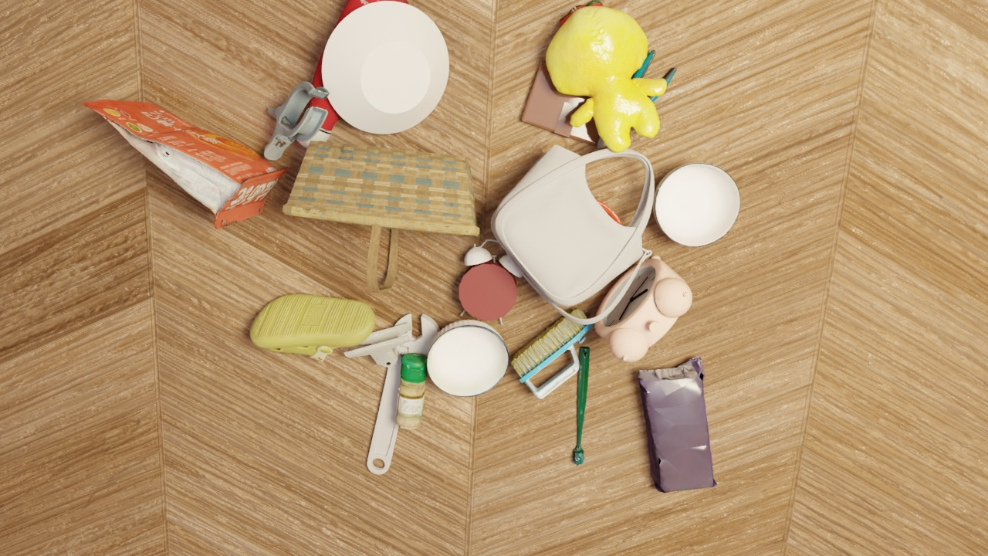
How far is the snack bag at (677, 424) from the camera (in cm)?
105.0
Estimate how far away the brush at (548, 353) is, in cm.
103.4
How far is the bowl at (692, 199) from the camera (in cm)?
97.2
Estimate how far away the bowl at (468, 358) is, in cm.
103.3
